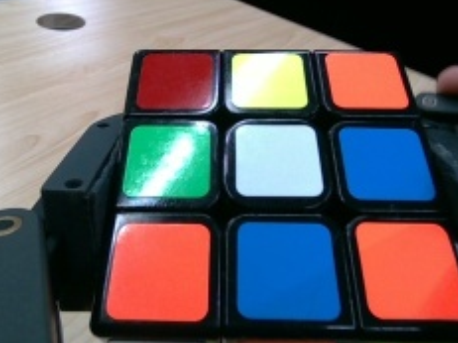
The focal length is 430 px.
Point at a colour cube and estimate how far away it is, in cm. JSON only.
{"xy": [284, 270], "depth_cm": 7.3}
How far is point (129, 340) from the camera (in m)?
0.070
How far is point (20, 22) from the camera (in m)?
0.437
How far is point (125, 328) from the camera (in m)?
0.069
